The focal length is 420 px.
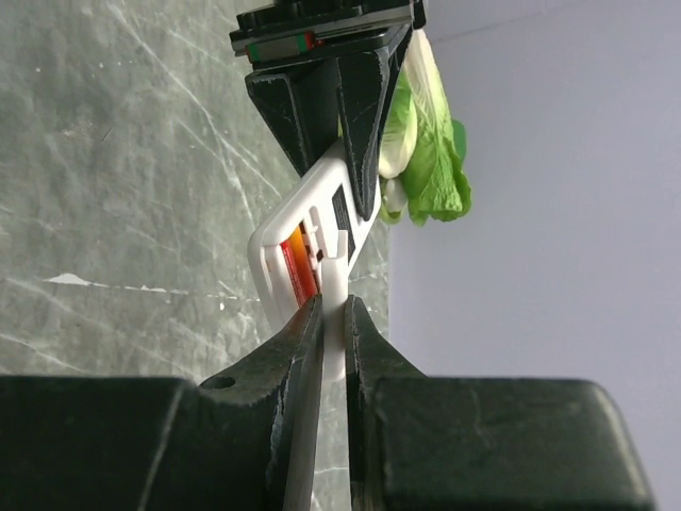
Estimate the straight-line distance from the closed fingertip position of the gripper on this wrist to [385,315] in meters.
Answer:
0.635

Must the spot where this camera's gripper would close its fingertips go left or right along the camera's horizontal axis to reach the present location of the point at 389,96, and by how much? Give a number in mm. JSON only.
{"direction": "right", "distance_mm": 28}

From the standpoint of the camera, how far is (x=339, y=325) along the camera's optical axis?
4.41 inches

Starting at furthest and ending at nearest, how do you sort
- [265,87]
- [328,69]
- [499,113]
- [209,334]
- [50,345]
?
[499,113] > [209,334] > [50,345] > [328,69] > [265,87]

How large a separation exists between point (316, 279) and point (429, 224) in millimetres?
674

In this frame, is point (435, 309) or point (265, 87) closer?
point (265, 87)

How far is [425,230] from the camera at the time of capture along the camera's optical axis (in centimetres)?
81.6

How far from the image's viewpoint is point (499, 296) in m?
0.739

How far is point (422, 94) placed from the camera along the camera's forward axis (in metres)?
0.555

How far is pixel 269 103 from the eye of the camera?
0.623 feet

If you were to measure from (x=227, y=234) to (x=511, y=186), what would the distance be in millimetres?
557

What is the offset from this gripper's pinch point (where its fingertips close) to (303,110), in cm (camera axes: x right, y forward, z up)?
(-1.5, 4.2, 8.4)

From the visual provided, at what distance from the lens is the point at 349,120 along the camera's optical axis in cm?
18.5

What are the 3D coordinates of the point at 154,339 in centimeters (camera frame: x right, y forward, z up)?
(-14.5, 31.3, -6.4)

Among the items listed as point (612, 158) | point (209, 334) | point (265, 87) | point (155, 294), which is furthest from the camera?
point (612, 158)

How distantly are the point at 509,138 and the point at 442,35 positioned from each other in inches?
10.27

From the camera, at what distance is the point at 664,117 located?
66.7 centimetres

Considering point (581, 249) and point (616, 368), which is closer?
point (616, 368)

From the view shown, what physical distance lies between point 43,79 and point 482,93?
0.737 m

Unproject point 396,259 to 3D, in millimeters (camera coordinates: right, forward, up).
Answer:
(95, 833, -12)

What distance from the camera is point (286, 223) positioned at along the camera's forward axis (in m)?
0.149

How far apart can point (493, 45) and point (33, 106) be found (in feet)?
2.616

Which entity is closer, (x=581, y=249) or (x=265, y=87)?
(x=265, y=87)

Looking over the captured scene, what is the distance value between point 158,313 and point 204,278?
0.056 meters

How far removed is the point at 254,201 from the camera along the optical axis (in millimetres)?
433

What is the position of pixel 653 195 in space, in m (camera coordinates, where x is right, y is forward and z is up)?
(0.485, 0.657, 0.092)

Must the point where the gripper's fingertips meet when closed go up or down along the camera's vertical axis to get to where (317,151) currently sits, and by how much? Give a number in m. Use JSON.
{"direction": "up", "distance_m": 0.068}
